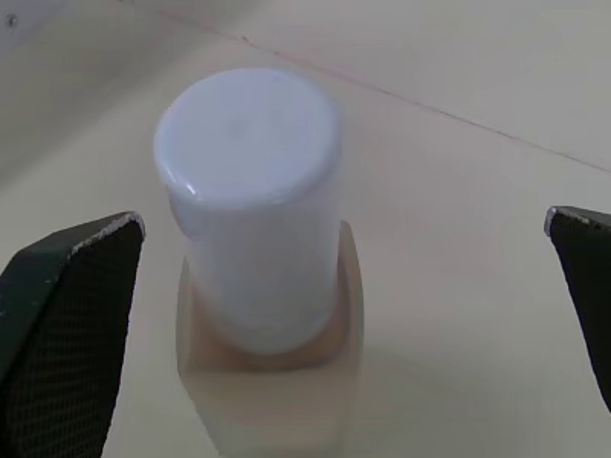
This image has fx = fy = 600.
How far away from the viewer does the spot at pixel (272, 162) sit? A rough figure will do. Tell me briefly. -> Measured from the camera, the spot at pixel (272, 162) is 0.08 m away.
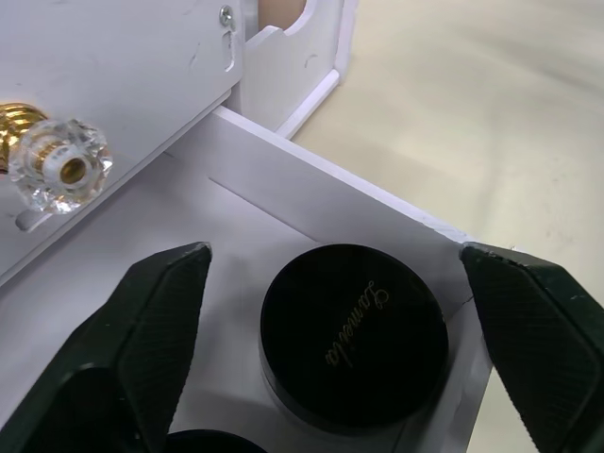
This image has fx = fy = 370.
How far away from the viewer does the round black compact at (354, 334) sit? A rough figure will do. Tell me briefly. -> Measured from the camera, the round black compact at (354, 334) is 0.09 m away.
